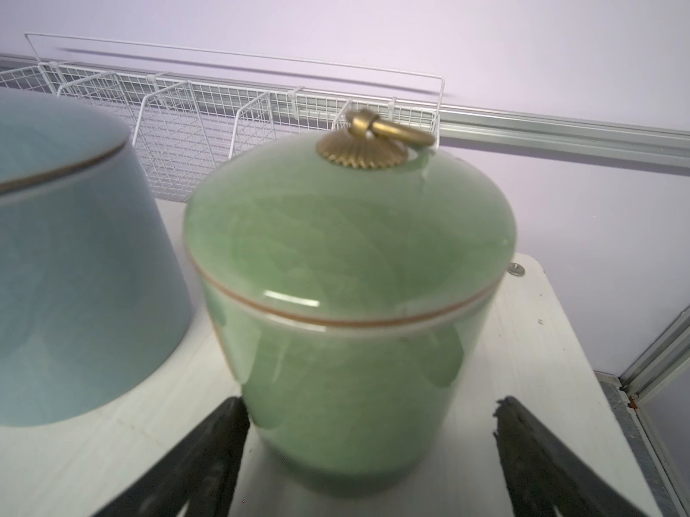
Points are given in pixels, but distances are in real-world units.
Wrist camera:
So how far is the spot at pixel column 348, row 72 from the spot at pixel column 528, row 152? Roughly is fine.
241 mm.
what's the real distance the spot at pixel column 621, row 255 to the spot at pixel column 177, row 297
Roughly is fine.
529 mm.
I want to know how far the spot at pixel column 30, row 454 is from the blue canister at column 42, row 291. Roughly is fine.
60 mm.
